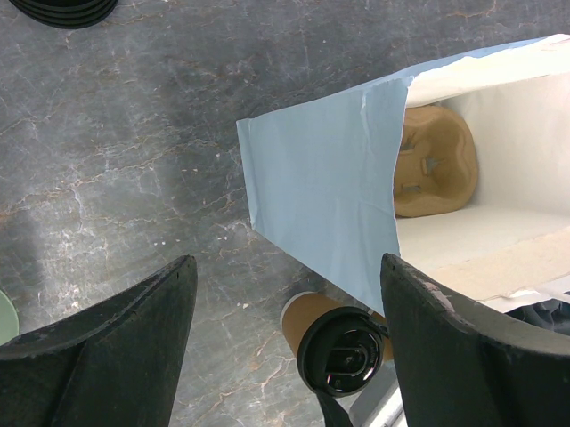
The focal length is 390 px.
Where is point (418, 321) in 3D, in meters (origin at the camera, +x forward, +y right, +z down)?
(0.103, 0.036, 0.029)

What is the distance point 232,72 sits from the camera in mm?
377

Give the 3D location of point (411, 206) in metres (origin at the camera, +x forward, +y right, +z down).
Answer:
(0.381, 0.126, -0.007)

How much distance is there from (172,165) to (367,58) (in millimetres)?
243

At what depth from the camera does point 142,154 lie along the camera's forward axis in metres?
0.359

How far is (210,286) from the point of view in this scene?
402 millimetres

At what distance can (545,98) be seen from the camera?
29.9cm

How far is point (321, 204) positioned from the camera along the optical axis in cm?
23.3

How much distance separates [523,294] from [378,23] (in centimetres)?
34.1

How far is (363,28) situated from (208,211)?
261mm

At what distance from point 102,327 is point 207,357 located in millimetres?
358

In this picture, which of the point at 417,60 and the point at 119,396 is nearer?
the point at 119,396

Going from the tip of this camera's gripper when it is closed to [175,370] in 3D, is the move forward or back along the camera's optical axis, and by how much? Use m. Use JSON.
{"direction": "back", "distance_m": 0.030}

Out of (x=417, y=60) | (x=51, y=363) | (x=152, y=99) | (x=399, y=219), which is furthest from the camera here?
(x=417, y=60)

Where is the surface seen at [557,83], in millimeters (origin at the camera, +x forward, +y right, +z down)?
(288, 208, -100)

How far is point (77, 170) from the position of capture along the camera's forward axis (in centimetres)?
34.2

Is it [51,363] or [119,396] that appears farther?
[119,396]

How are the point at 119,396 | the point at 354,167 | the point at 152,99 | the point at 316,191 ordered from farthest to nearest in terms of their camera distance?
the point at 152,99 → the point at 316,191 → the point at 354,167 → the point at 119,396

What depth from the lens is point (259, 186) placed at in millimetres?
359

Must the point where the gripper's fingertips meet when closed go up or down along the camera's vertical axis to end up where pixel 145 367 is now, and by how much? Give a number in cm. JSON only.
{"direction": "down", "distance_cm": 2.0}

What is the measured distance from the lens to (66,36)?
324 millimetres

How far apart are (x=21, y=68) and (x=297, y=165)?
247 mm

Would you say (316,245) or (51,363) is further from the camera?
(316,245)

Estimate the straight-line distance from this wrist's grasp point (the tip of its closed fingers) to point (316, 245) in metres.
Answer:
0.101

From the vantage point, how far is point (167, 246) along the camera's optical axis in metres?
0.380

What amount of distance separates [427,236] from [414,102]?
0.131 meters

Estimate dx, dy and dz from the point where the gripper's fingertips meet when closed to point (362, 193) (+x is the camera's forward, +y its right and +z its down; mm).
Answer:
(34, 36, -29)
